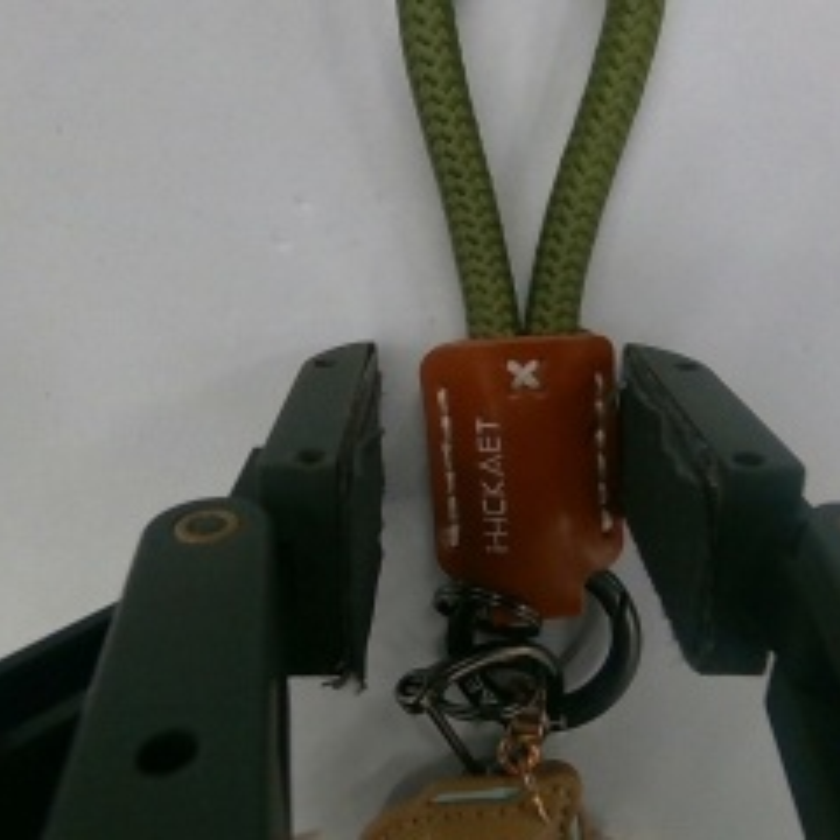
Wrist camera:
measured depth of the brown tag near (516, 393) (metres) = 0.098
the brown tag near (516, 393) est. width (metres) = 0.025
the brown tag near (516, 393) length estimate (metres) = 0.036
